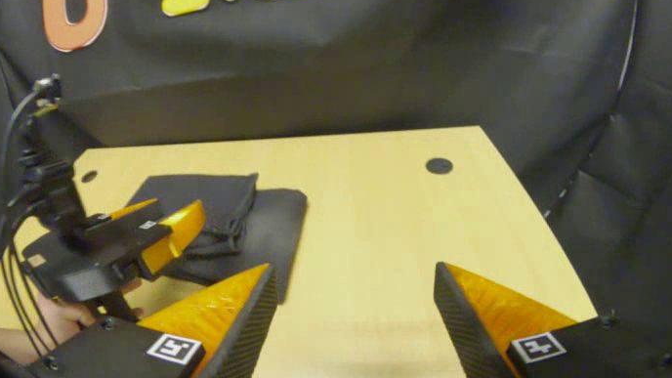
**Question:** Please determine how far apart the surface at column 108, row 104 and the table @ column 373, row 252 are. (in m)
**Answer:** 0.607 metres

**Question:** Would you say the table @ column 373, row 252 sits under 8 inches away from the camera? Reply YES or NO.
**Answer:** NO

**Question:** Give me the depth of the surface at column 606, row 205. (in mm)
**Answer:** 646 millimetres

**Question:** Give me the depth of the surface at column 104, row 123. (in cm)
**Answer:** 53.7 centimetres

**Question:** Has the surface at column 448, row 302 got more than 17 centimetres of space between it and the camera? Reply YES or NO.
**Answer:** NO

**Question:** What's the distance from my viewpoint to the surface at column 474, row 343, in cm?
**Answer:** 9.2 centimetres

